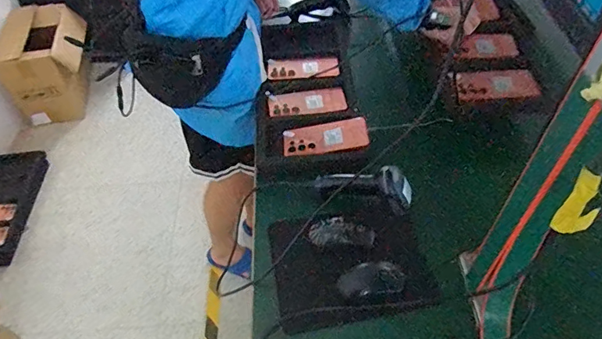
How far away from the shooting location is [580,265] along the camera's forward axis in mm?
571

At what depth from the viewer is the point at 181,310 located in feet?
4.586

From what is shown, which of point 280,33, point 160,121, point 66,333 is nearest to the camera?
point 280,33

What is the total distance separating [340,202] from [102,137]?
54.19 inches

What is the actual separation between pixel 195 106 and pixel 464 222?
0.560 m

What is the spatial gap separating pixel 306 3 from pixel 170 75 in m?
0.482

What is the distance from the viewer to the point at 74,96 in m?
1.895

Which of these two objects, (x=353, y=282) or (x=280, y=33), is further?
(x=280, y=33)

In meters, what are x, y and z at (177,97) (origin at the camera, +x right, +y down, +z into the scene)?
(-0.252, -0.146, 0.918)

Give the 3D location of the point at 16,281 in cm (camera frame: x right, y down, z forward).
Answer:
(-92.3, 36.5, 146.1)

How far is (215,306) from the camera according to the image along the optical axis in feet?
4.577

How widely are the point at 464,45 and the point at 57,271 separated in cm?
140.3

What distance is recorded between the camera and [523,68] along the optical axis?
90.5 centimetres

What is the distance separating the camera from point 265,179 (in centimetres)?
83.5

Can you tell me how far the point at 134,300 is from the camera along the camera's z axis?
141.9 cm

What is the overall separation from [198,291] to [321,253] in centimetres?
82.6

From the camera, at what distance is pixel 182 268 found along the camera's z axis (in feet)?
4.875

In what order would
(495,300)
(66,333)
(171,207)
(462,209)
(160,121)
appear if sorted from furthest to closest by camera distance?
(160,121), (171,207), (66,333), (462,209), (495,300)

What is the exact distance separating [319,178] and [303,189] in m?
0.036

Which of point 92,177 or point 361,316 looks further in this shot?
point 92,177

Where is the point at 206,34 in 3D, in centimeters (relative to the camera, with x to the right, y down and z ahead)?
(-18.0, -26.0, 86.1)

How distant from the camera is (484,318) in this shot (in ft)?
2.103

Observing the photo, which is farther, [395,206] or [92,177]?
[92,177]
